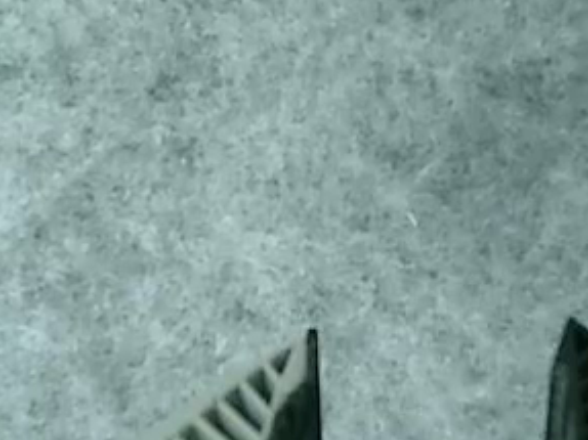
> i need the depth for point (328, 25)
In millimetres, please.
159 mm
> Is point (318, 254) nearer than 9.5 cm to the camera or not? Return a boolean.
false
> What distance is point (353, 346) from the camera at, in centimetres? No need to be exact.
17 cm
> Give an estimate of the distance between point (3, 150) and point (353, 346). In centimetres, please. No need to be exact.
7 cm
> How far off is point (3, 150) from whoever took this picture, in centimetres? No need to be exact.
17 cm
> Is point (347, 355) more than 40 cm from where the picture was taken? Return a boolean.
false
